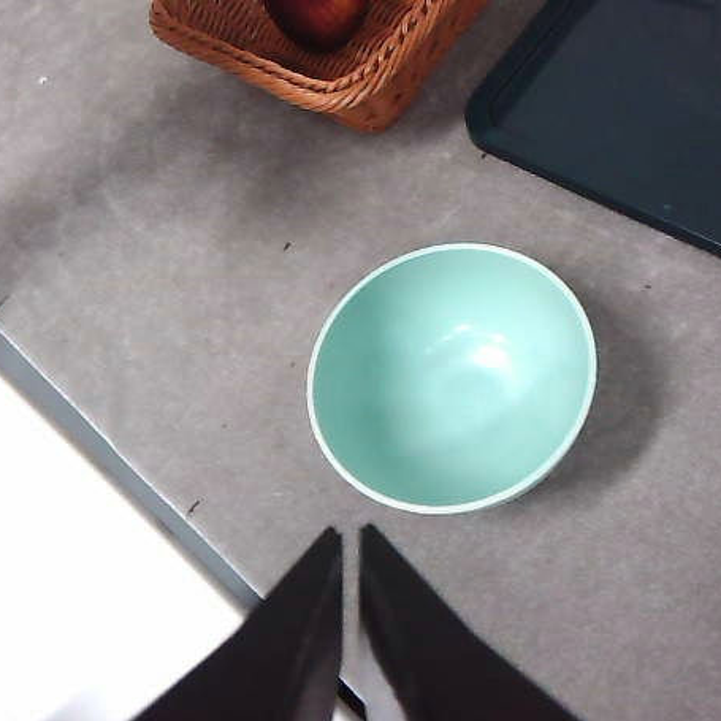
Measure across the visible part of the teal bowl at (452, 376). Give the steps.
Physical size ≈ 12.5 cm
Edges: (308, 378), (595, 378)
Size in the image = 595 - 308 = 287 px
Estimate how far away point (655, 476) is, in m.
0.30
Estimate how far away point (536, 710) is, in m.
0.07
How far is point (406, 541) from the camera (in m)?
0.33
